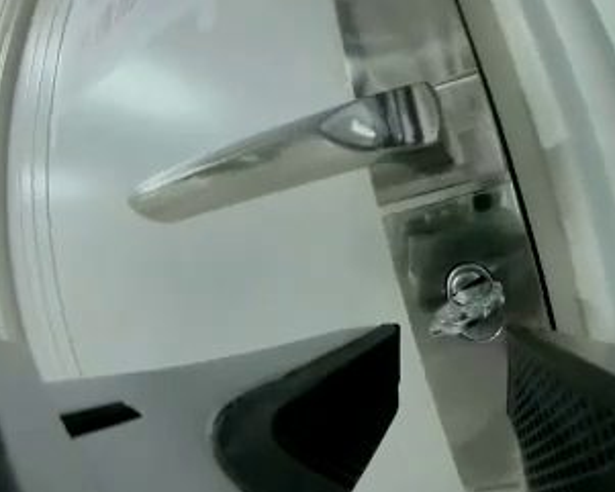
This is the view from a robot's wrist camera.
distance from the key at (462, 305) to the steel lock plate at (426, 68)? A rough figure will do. 12 centimeters.
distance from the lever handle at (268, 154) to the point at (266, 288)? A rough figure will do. 11 centimeters.
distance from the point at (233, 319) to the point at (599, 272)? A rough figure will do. 21 centimeters.
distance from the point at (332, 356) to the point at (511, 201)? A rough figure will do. 9 centimeters.
